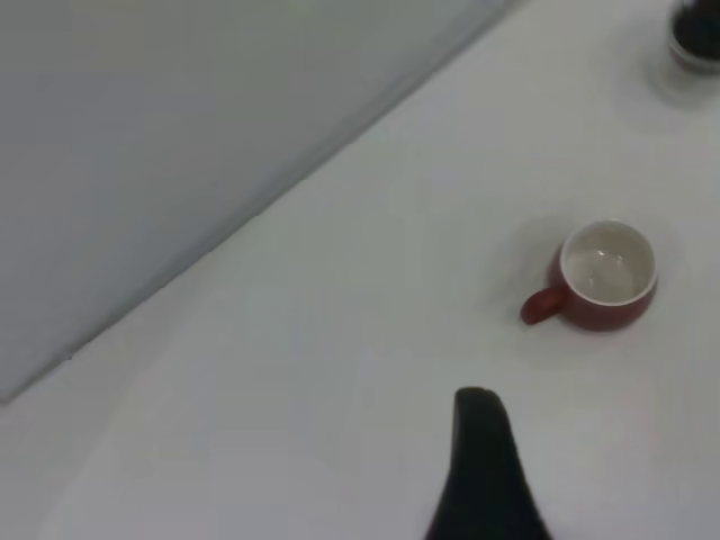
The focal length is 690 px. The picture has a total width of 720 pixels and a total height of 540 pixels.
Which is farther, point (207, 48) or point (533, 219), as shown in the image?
point (533, 219)

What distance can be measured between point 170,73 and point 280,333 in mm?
286

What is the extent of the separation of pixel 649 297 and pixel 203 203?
45.2 centimetres

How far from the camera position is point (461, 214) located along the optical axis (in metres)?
0.733

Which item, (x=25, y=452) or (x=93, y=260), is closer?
(x=93, y=260)

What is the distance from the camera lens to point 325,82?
28.06 inches

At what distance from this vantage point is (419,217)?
2.433ft

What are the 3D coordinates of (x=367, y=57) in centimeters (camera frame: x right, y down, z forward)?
(-0.1, -23.1, 72.6)

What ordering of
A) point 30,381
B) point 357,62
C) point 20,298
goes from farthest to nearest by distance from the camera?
point 30,381 > point 357,62 > point 20,298

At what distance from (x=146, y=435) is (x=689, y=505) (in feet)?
1.733

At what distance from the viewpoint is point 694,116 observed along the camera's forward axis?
71.3 cm

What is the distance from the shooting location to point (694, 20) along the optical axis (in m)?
0.689

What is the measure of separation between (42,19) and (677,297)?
58.5 cm

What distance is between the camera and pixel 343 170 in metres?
0.779

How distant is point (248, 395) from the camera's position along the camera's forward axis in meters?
0.721

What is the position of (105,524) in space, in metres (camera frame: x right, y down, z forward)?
(-0.268, 0.252, 0.710)

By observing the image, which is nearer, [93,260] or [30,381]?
[93,260]

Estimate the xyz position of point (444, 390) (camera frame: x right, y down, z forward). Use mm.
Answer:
(76, 111, 679)

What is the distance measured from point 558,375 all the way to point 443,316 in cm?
12.5

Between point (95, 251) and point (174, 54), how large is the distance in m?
0.226

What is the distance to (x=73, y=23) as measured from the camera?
1.622ft

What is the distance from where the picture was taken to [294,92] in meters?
0.695

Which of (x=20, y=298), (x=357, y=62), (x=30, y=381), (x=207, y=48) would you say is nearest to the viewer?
(x=207, y=48)
